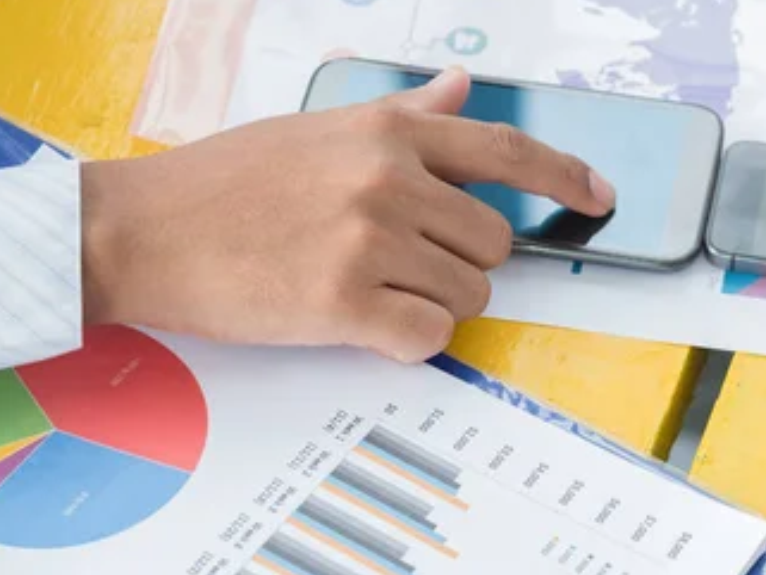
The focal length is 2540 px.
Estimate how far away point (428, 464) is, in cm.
76.5
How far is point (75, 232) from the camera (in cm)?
79.3
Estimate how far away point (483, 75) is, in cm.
86.7
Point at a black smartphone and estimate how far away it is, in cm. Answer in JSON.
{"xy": [597, 137], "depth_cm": 84.8}
